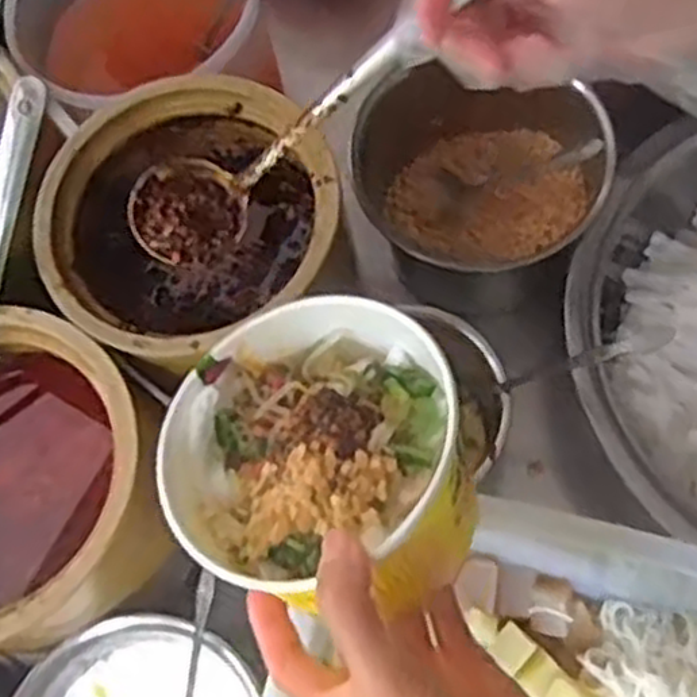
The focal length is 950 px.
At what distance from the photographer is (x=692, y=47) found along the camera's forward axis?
1.161 ft

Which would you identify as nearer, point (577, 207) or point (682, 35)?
point (682, 35)

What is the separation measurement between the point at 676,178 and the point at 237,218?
0.33 meters

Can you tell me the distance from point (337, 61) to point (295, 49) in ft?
0.13

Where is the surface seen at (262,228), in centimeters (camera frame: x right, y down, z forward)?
(-5.2, -7.5, 58.3)

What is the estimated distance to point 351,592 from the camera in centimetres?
33.9

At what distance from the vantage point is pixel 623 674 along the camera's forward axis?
0.51 metres

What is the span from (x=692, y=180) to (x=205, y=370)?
0.37m

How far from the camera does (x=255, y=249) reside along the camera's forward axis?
0.57 metres

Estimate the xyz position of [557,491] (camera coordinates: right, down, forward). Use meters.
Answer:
(0.146, 0.098, 0.662)

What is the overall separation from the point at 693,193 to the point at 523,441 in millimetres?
209

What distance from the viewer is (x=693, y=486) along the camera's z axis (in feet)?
1.76

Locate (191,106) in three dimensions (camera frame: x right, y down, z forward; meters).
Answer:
(-0.088, -0.137, 0.531)

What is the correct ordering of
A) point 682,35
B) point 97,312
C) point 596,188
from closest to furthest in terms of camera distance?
point 682,35 → point 97,312 → point 596,188

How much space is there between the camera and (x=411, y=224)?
0.66 m

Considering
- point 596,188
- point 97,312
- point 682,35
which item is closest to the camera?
point 682,35

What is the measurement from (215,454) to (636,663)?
0.26m

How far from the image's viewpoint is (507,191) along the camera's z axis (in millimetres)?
654

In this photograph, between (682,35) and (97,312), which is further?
(97,312)

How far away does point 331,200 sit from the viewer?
49.5 centimetres

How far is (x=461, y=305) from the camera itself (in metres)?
0.64

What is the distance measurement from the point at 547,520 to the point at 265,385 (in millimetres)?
159
